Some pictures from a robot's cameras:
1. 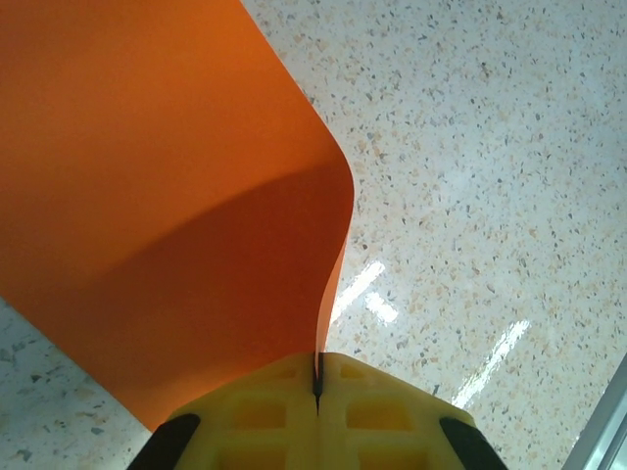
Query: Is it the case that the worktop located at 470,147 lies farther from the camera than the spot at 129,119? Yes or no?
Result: yes
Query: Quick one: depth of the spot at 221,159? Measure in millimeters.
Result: 123
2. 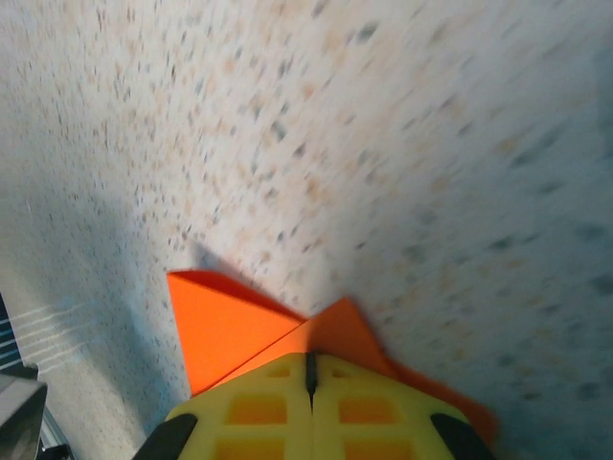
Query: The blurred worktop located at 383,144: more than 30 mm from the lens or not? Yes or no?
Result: yes
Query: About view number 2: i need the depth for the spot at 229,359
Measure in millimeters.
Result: 115
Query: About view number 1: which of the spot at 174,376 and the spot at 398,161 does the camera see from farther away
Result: spot at 398,161
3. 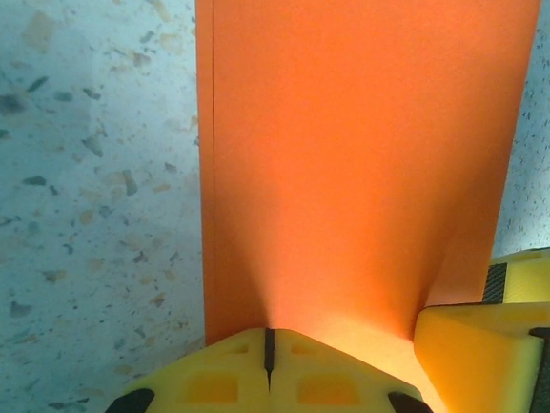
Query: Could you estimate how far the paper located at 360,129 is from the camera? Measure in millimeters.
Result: 91
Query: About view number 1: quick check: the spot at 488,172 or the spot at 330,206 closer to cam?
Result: spot at 330,206
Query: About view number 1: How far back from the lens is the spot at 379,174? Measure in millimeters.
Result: 155
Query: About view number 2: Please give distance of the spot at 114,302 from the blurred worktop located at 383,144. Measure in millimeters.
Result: 179
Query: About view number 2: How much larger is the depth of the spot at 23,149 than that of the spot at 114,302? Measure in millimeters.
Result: 52
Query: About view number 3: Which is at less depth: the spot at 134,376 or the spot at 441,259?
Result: spot at 134,376
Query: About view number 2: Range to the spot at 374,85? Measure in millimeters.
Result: 65
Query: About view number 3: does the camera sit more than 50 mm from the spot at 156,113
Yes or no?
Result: yes
